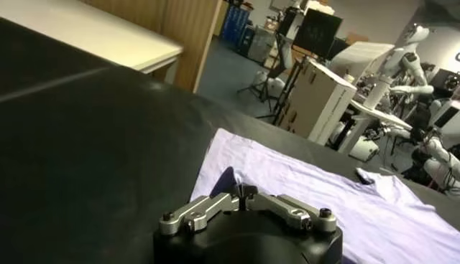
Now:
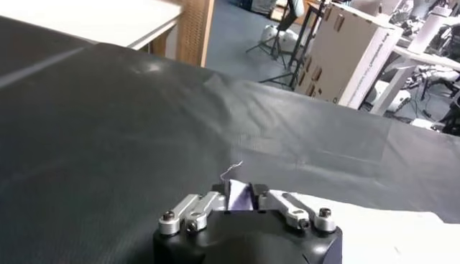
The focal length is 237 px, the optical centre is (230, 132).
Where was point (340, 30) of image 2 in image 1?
[312, 83]
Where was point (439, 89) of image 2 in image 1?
[408, 148]
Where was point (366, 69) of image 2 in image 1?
[328, 116]
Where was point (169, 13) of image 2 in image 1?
[171, 51]
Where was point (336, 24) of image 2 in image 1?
[310, 77]
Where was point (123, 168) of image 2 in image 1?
[132, 136]
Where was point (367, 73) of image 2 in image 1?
[329, 119]
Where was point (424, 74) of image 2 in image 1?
[385, 129]
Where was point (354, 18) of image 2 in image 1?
[322, 75]
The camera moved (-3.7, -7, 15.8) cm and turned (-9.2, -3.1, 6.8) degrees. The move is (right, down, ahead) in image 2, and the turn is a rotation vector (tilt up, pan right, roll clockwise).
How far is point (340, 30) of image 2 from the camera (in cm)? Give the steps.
Match in image 1: (312, 83)
Lens distortion: small
With the camera's turn undone = (312, 83) rotated by (9.2, 3.1, -6.8) degrees = (322, 29)
Shift in x = 322 - 340 = -18 px
Pixels from centre = 322 - 230 = 92 px
Depth = (focal length · move right - pixels from centre · move ahead) / shift = (237 · (-3.7) - 92 · 15.8) / (-18) = (-876.9 - 1453.6) / (-18) = -2330.5 / (-18) = 129.5 cm
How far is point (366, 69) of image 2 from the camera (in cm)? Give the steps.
Match in image 1: (328, 116)
Lens distortion: small
With the camera's turn undone = (328, 116) rotated by (9.2, 3.1, -6.8) degrees = (341, 63)
Shift in x = 341 - 366 = -25 px
Pixels from centre = 341 - 230 = 111 px
Depth = (focal length · move right - pixels from centre · move ahead) / shift = (237 · (-3.7) - 111 · 15.8) / (-25) = (-876.9 - 1753.8) / (-25) = -2630.7 / (-25) = 105.2 cm
